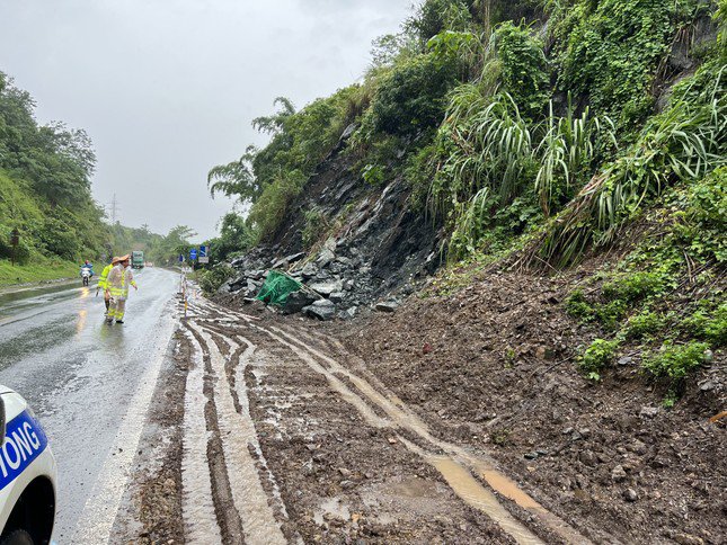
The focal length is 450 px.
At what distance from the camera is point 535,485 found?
347 cm

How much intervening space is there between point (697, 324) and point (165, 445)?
5.00 meters

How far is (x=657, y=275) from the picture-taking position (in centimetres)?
510

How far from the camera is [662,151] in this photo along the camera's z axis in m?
6.80

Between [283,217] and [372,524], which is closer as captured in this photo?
[372,524]

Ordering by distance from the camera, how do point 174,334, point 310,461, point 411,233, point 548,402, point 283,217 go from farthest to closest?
point 283,217 > point 411,233 > point 174,334 > point 548,402 > point 310,461

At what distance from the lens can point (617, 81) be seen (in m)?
9.14

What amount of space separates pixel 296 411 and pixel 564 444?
263cm

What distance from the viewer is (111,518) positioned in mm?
2760

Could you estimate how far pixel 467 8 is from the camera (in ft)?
50.6

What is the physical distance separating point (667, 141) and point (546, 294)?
3212 mm

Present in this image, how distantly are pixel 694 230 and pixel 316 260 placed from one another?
36.6 feet

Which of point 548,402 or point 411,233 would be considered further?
point 411,233

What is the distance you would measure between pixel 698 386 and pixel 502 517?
6.99 ft

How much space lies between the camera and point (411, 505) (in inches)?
121

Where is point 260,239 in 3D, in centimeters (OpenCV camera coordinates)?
(-615, -199, 2669)

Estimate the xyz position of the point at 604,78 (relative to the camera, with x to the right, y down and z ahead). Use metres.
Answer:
(5.13, -4.14, 9.48)

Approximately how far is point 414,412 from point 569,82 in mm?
9098

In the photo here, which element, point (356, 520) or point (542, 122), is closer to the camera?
point (356, 520)

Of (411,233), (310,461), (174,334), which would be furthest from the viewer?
(411,233)

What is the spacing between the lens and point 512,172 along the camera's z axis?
9391 millimetres

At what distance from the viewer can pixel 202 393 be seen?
5.33 meters

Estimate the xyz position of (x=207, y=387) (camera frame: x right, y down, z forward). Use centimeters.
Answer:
(-194, 144, 556)
